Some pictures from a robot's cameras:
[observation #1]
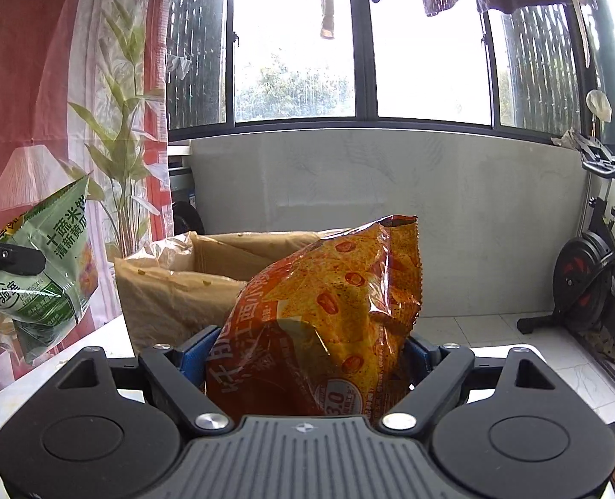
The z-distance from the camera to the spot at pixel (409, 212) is 1.51 m.
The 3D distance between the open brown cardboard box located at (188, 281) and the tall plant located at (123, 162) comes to 0.61 m.
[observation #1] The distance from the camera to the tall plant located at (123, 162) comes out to 0.71 m.
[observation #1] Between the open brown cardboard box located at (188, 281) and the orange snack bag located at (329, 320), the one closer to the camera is the orange snack bag.
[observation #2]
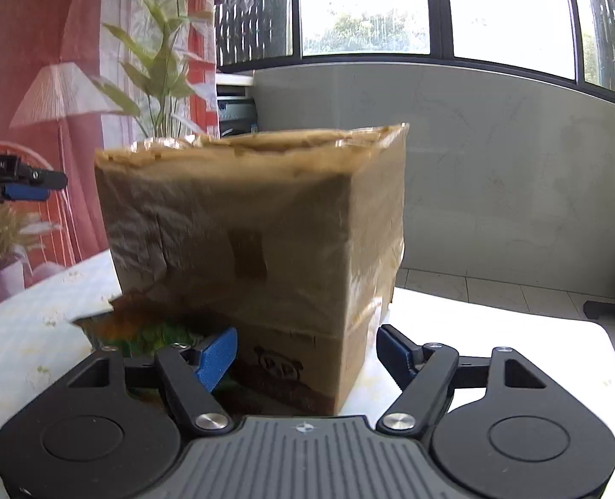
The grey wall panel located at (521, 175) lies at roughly 1.16 m from the camera.
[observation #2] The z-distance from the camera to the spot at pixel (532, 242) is 1.25 m.
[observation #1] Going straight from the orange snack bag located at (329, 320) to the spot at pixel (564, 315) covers 1.80 m.
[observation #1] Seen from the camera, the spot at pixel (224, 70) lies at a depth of 1.55 m.
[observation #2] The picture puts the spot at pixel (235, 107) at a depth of 1.31 m.
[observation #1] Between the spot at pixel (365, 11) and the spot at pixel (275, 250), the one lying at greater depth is the spot at pixel (365, 11).
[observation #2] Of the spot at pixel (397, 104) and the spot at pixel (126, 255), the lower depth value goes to the spot at pixel (126, 255).
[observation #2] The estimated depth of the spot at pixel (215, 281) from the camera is 0.24 m.
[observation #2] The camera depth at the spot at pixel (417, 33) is 1.21 m.
